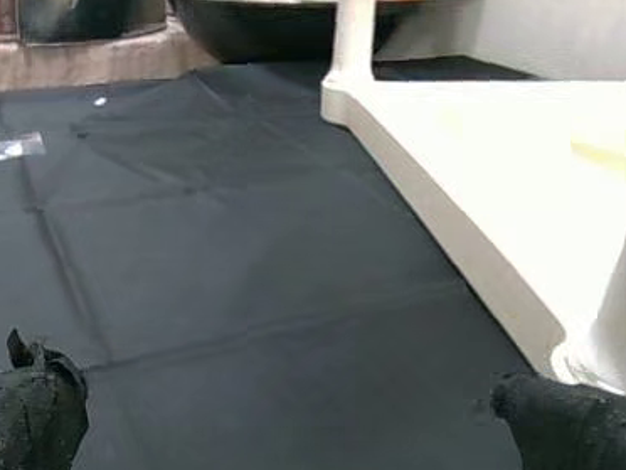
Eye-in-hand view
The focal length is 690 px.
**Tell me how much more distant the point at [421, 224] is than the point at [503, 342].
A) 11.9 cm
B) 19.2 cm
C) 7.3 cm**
A)

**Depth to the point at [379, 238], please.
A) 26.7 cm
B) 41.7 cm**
B)

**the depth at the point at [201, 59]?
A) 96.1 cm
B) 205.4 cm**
A)

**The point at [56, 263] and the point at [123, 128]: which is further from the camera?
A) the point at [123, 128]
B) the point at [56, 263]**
A)

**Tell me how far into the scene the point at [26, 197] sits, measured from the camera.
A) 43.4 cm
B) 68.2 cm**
A)

